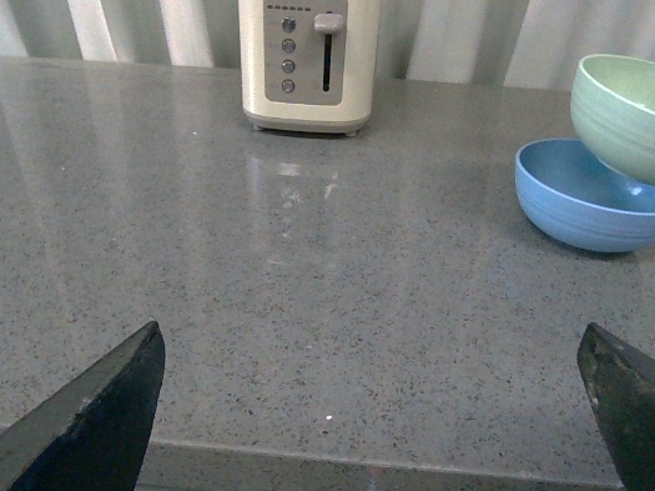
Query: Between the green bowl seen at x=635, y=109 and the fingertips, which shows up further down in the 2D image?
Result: the fingertips
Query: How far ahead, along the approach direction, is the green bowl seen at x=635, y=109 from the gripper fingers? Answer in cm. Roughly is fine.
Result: 25
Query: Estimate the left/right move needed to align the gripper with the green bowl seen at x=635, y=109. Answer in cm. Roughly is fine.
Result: right by 20
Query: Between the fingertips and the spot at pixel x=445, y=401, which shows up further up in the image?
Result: the fingertips
